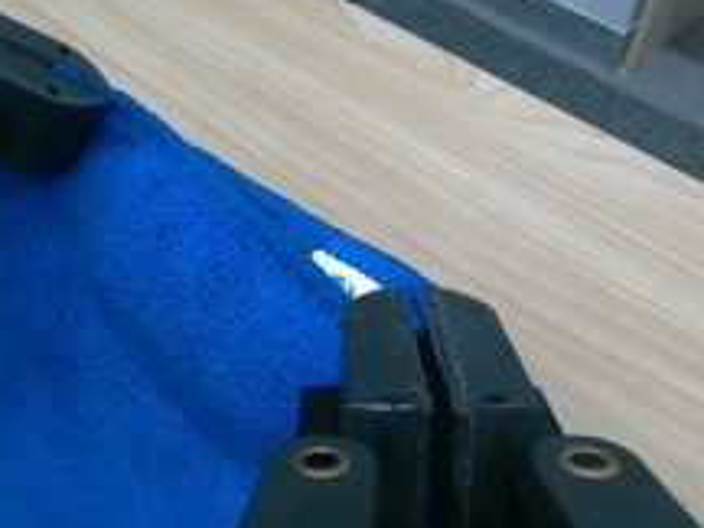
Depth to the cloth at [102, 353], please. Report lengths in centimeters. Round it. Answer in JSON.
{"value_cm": 15}

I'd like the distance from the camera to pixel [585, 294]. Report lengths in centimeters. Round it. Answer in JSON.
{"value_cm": 29}

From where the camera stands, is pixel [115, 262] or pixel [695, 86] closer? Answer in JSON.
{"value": "pixel [115, 262]"}

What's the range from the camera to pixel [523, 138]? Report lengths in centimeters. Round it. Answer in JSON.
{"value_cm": 35}

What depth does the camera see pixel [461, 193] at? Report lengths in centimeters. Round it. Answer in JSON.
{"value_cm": 32}

